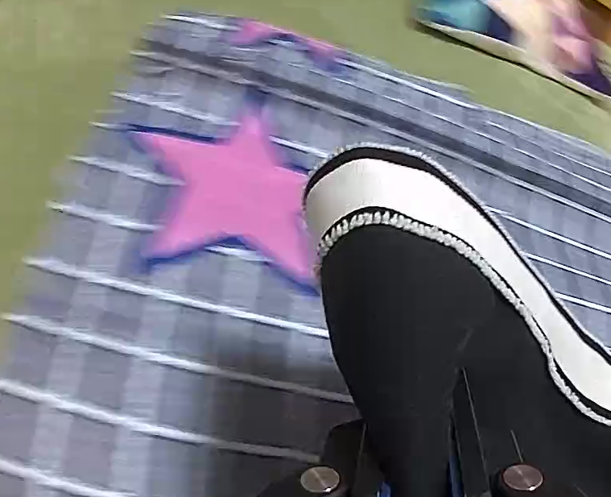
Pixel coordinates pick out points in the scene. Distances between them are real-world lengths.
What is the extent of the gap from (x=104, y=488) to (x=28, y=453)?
0.137ft

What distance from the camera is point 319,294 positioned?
30.8 cm

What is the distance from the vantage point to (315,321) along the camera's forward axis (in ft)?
0.97

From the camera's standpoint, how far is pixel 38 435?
206mm

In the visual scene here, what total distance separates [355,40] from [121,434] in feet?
1.56

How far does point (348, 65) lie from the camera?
1.498ft

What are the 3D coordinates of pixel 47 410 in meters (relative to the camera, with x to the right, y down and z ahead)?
(-0.133, 0.077, 0.216)

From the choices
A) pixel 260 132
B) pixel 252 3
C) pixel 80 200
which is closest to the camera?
pixel 80 200

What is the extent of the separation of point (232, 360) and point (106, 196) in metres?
0.13

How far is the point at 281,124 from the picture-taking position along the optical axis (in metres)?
0.39

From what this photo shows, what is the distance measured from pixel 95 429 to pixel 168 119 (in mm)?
227

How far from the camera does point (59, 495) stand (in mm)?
192

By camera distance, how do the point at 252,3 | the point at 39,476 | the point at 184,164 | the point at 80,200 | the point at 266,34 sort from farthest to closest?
the point at 252,3 > the point at 266,34 > the point at 184,164 > the point at 80,200 > the point at 39,476

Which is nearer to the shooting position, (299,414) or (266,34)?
(299,414)

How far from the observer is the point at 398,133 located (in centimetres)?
40.8

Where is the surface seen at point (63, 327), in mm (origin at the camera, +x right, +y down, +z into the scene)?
(-133, 41, 245)

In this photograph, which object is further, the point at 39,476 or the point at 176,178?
the point at 176,178

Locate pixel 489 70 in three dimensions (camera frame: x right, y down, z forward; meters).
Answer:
(0.240, -0.245, 0.611)

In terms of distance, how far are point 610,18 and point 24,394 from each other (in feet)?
4.06

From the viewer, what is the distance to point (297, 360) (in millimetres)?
276

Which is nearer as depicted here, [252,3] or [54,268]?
[54,268]

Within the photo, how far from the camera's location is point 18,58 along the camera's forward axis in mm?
351

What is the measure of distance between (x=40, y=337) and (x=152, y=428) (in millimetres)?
78
